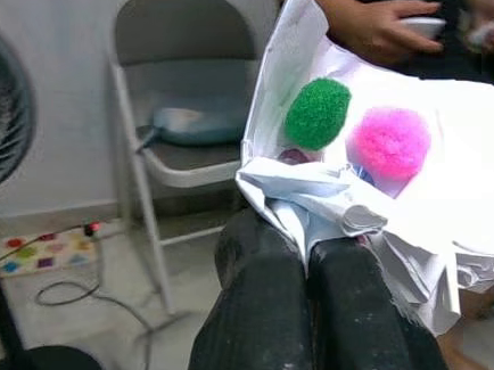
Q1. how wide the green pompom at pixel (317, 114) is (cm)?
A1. 1.3 cm

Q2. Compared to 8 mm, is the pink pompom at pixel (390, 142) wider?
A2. yes

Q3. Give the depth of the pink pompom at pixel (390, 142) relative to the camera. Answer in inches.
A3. 4.3 in

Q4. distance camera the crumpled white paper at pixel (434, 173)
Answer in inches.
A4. 4.6 in

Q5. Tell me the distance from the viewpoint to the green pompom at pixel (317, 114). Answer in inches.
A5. 4.2 in

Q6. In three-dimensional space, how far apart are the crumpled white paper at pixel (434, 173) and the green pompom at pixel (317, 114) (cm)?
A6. 3.5 cm

